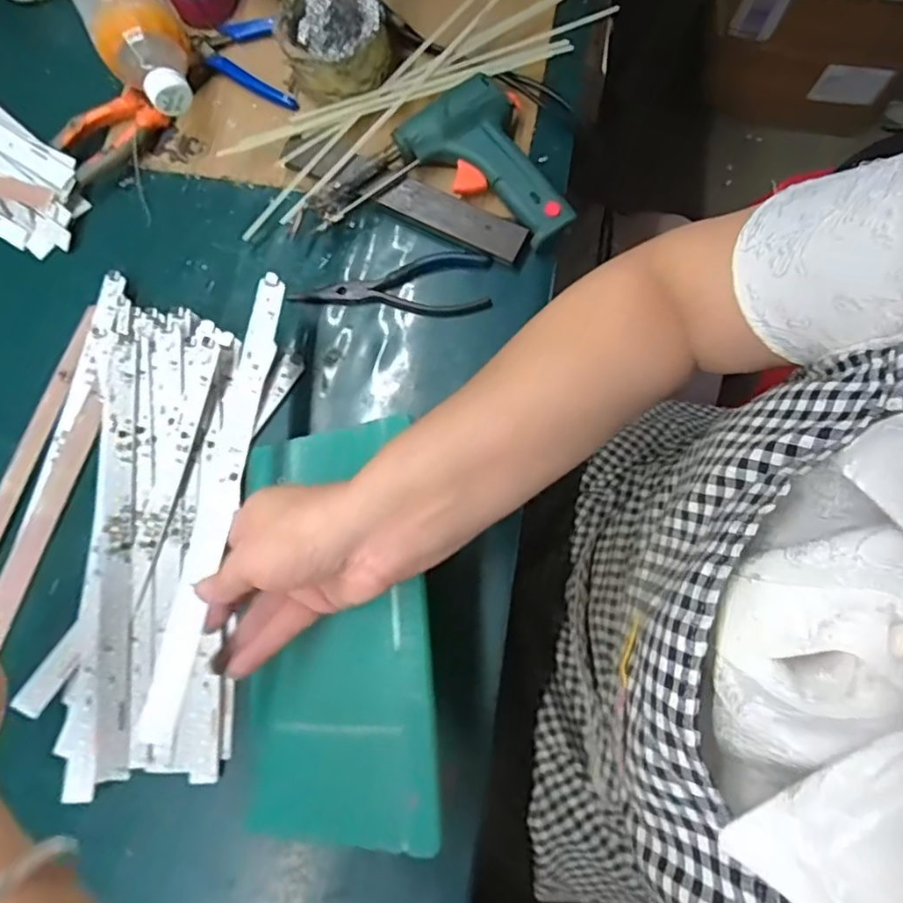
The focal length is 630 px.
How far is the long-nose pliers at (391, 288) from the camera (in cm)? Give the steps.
Edges: (289, 297), (490, 298)
Actual span parallel to the image plane ≈ 15.6 cm
Apparent span = √((490 − 289)² + (298 − 297)²) = 201 px
Distance from the camera = focal length × actual span ÷ apparent span = 630 × 15.6 ÷ 201 = 48.9 cm
